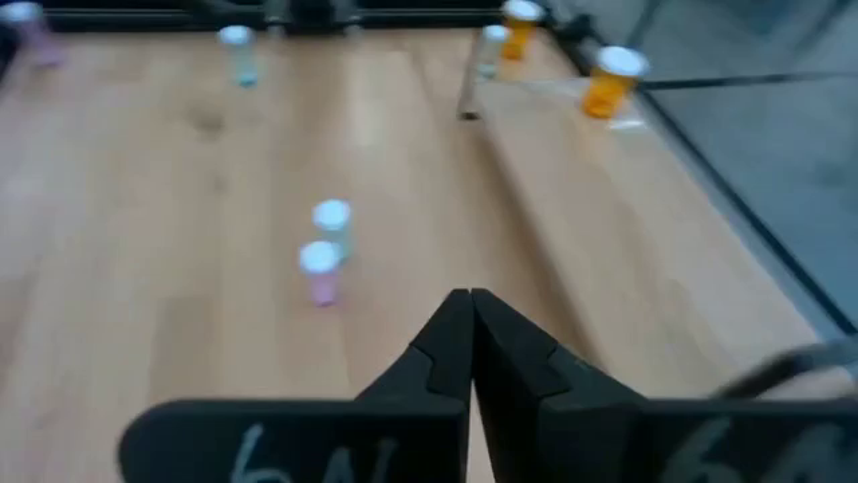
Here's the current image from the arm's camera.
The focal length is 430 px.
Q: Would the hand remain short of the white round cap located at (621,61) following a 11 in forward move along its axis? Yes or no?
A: Yes.
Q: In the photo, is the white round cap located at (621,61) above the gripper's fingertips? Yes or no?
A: Yes.
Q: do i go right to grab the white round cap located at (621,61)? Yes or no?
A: Yes.
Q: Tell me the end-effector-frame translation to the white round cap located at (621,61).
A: Right: 7.7 in, up: 2.7 in, forward: 15.6 in.
